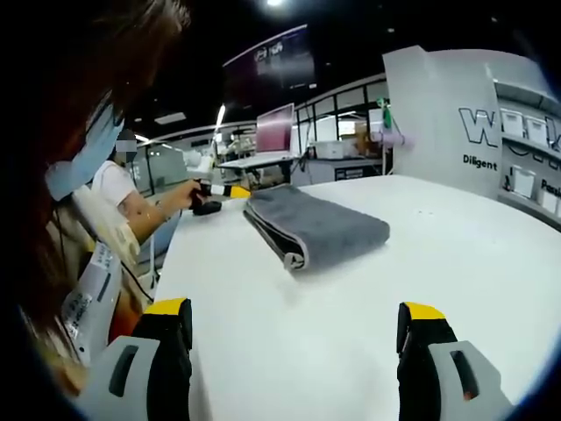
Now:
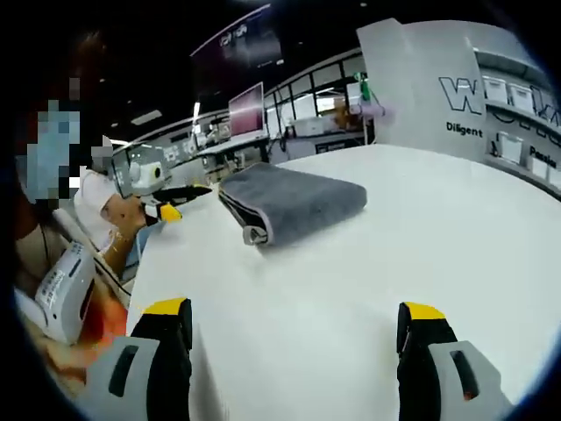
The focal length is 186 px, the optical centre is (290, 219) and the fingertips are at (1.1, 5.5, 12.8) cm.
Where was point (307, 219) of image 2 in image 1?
[339, 250]
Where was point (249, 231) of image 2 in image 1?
[290, 257]
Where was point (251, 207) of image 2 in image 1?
[287, 233]
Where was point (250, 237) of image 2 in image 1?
[289, 263]
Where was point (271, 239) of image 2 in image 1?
[306, 265]
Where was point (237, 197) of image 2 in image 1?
[268, 219]
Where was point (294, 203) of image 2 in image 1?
[327, 234]
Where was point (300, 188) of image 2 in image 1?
[328, 217]
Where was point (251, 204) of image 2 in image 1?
[286, 230]
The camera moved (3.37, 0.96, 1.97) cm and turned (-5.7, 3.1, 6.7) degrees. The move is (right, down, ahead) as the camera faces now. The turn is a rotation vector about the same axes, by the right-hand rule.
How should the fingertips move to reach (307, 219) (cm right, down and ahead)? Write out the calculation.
Match in image 1: (339, 250)
Lens distortion: too large to triangulate
Depth: about 22.6 cm
Right of the camera = (x - centre x) * depth / focal length = (307 - 290) * 22.6 / 186 = 2.1 cm
Down from the camera = (y - centre y) * depth / focal length = (219 - 219) * 22.6 / 186 = 0.0 cm
Offset = (right, down, depth) - fingertips = (2.1, 0.0, 22.6) - (1.1, 5.5, 12.8) = (1.0, -5.5, 9.8) cm
If I closed now, would that point be between the fingertips? no
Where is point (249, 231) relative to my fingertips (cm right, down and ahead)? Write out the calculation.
Match in image 1: (290, 257)
Lens distortion: small
Without the rotation = (290, 257) rotated by (5.7, -3.1, -6.7) degrees = (283, 238)
Disparity in x = 283 - 249 = 34 px
Pixels from centre = 283 - 290 = -7 px
Depth = (focal length * move right - pixels from centre * move ahead) / disparity = (186 * 3.37 - (-7) * 1.97) / 34 = (626.82 - (-13.79)) / 34 = 640.61 / 34 = 18.8 cm
Right of the camera = (x - centre x) * depth / focal length = (249 - 290) * 18.8 / 186 = -4.1 cm
Down from the camera = (y - centre y) * depth / focal length = (231 - 219) * 18.8 / 186 = 1.2 cm
Offset = (right, down, depth) - fingertips = (-4.1, 1.2, 18.8) - (1.1, 5.5, 12.8) = (-5.2, -4.3, 6.0) cm
If I closed now, would that point be between the fingertips? no
